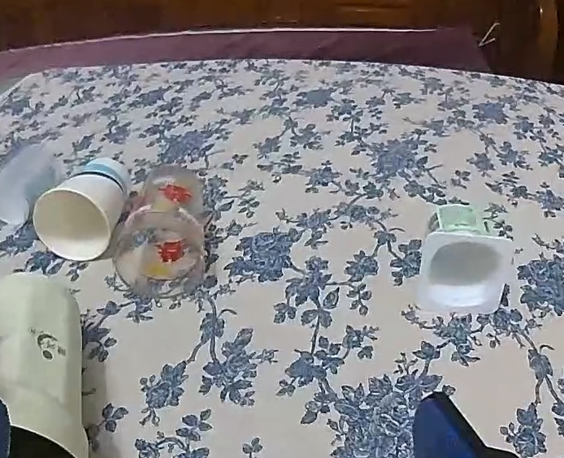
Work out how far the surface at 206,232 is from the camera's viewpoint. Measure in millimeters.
428mm
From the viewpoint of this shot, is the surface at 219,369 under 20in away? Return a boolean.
True
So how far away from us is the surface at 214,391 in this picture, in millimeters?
301mm
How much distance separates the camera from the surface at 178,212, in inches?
14.0in
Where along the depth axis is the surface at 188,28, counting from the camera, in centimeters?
141.0cm
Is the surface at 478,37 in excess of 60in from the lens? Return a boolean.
False
